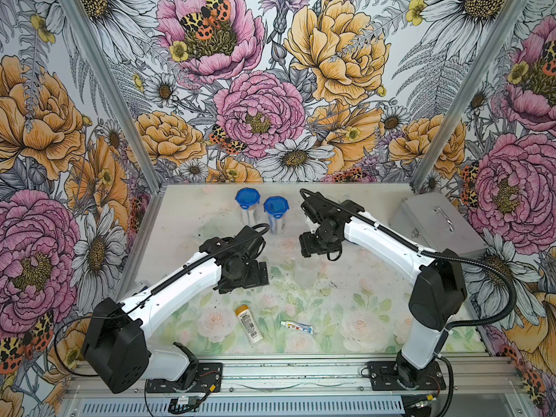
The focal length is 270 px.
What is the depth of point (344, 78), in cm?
91.6
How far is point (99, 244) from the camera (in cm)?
87.8
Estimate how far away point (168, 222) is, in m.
1.107
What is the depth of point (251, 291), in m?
0.915
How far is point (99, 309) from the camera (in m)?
0.429
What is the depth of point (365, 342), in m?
0.824
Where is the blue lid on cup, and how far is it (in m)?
(247, 197), 0.998 m
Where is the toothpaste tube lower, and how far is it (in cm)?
(297, 326), 83.3 cm
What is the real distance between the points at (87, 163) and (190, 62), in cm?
44.6
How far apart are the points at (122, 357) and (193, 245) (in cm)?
63.8
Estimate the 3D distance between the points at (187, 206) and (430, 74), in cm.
102.3
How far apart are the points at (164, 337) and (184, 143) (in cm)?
71.2
